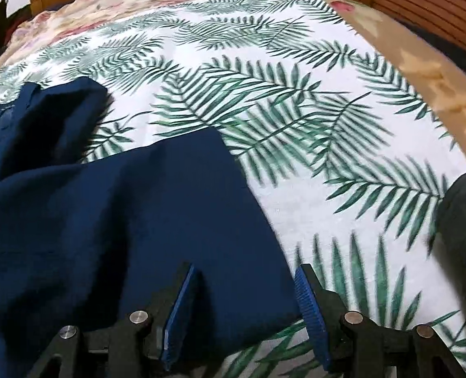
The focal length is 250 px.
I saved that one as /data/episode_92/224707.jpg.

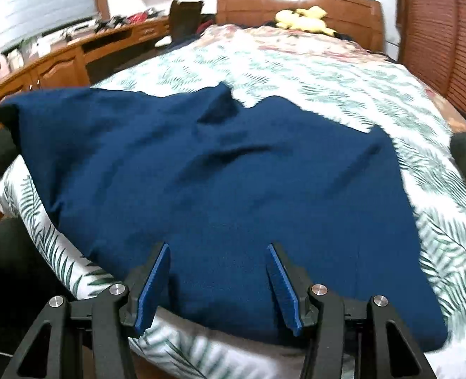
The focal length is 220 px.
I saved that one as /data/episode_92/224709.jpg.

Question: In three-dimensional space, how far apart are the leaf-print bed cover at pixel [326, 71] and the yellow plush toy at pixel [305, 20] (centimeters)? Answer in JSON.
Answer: {"result_cm": 108.9}

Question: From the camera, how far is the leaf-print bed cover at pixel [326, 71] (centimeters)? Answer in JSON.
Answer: {"result_cm": 58.6}

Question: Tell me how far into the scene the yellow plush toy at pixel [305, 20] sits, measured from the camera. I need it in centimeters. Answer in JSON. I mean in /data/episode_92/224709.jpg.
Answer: {"result_cm": 119.8}

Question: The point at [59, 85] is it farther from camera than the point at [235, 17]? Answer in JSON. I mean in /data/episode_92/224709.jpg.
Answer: {"result": false}

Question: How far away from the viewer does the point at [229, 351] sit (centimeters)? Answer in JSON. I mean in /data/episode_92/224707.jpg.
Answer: {"result_cm": 9.0}

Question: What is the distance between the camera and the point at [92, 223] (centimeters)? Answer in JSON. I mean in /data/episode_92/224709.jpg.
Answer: {"result_cm": 13.0}

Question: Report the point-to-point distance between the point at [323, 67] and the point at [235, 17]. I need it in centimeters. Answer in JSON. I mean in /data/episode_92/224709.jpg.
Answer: {"result_cm": 131.6}

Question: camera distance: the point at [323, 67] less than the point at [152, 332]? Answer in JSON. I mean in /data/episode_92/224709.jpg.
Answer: {"result": false}

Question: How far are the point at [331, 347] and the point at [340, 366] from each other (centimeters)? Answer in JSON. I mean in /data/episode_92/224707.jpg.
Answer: {"result_cm": 0.7}

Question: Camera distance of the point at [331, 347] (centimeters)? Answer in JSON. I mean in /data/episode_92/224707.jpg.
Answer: {"result_cm": 6.0}

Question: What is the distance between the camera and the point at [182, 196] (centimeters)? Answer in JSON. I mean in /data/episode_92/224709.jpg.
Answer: {"result_cm": 15.2}

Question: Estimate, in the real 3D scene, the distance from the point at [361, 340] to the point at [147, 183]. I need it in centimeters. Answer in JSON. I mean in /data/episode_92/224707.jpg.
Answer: {"result_cm": 13.2}

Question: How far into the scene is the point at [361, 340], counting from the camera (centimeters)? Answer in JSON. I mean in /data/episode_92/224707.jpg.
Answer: {"result_cm": 5.8}

